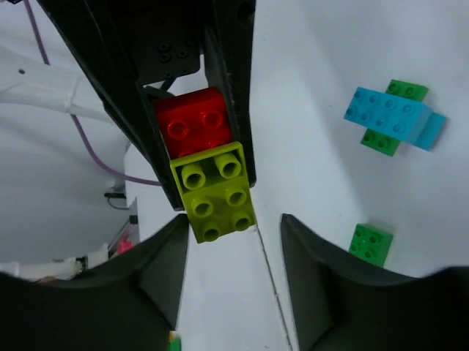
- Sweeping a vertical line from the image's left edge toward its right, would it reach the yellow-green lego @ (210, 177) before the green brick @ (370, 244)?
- yes
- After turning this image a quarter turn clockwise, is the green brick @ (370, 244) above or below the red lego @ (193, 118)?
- below
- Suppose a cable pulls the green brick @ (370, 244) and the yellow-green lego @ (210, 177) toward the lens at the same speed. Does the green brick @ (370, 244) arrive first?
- no
